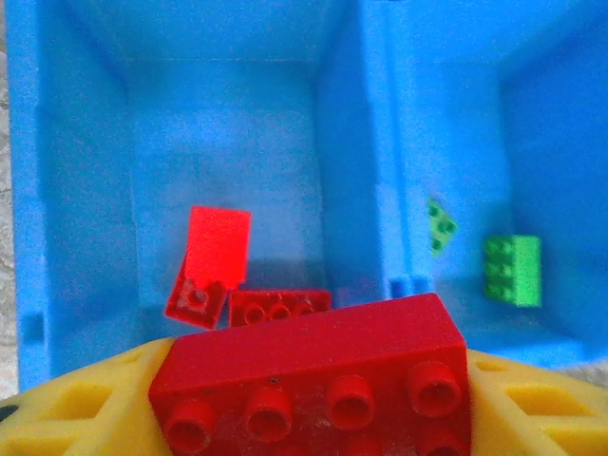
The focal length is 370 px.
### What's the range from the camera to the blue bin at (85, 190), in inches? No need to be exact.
roughly 7 inches

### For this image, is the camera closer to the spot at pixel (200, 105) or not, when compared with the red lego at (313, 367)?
no

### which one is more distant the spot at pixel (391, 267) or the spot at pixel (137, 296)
the spot at pixel (137, 296)

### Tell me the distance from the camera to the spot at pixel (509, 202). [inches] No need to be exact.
roughly 12 inches

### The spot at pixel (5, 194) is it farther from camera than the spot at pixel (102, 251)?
yes

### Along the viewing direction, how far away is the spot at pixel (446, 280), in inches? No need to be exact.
roughly 11 inches

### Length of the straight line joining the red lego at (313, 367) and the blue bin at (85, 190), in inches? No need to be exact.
roughly 6 inches

